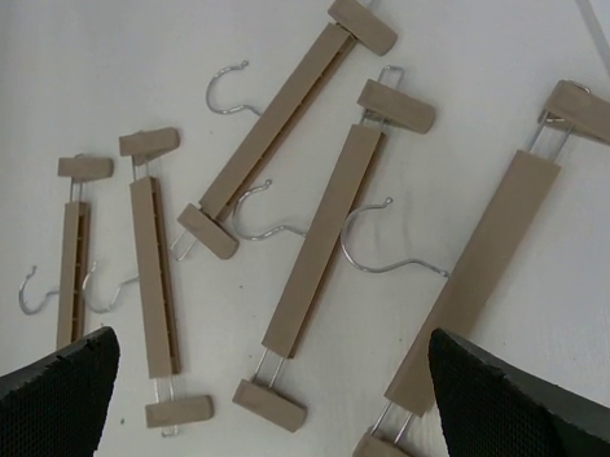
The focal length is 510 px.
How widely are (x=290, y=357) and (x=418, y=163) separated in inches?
6.95

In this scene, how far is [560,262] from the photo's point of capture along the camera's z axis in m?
0.331

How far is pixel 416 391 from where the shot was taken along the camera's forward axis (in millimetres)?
339

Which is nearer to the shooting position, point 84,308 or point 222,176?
point 222,176

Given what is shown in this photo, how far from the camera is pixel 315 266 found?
1.273ft

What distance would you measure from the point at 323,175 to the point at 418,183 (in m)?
0.078

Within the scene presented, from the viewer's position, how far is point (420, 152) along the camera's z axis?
0.385 meters

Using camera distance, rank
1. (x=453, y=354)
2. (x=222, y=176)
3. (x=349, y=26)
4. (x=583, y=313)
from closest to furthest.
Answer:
1. (x=453, y=354)
2. (x=583, y=313)
3. (x=349, y=26)
4. (x=222, y=176)

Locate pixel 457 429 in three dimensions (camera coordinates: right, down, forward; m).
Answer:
(0.037, 0.049, 0.122)

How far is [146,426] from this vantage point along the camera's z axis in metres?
0.418

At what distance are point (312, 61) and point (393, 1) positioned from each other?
0.078 metres

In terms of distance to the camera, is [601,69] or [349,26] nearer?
[601,69]

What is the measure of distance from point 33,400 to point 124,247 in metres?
0.419

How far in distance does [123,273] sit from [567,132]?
39.3 centimetres

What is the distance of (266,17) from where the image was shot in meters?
0.470

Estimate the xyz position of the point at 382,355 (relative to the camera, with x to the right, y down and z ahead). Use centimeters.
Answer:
(5.7, 9.3, 36.7)

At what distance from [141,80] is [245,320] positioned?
277 mm

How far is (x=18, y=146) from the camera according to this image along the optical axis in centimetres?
59.7

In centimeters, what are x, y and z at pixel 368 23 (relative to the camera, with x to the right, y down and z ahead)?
(4.9, -15.8, 40.7)

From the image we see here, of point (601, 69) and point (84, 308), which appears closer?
point (601, 69)

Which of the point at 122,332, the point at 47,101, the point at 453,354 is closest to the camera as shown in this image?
the point at 453,354

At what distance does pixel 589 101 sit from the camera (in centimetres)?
32.8

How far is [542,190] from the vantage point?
13.05 inches
